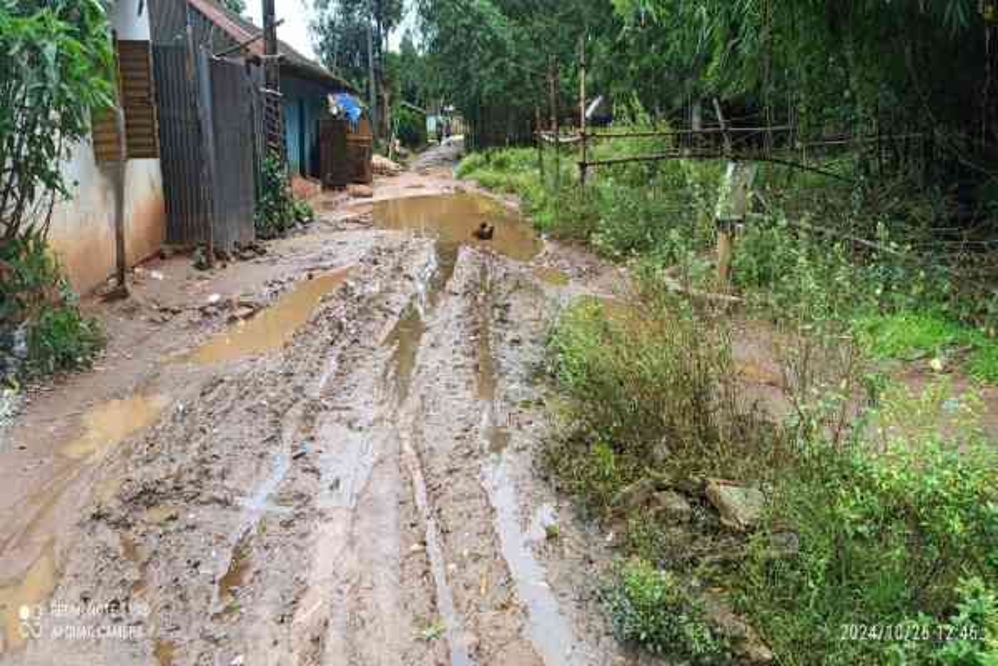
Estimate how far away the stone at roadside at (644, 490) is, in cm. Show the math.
Opposite edges: (614, 504), (665, 479)
Actual size ≈ 26.1 cm
Size in the image = √((665 − 614)² + (504 − 479)²) = 57 px
Focal length ≈ 820 px
Depth = focal length × actual size / size in the image = 820 × 26.1 / 57 = 375.5 cm
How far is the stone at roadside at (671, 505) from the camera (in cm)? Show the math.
Opposite edges: (652, 496), (691, 512)
Actual size ≈ 18.9 cm
Size in the image = √((691 − 652)² + (512 − 496)²) = 42 px
Depth = focal length × actual size / size in the image = 820 × 18.9 / 42 = 369.0 cm
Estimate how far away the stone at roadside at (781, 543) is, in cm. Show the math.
Opposite edges: (768, 546), (799, 546)
Actual size ≈ 11.9 cm
Size in the image = 799 − 768 = 31 px
Depth = focal length × actual size / size in the image = 820 × 11.9 / 31 = 314.8 cm
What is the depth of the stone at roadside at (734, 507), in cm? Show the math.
Opposite edges: (706, 498), (765, 498)
Actual size ≈ 24.5 cm
Size in the image = 765 − 706 = 59 px
Depth = focal length × actual size / size in the image = 820 × 24.5 / 59 = 340.5 cm
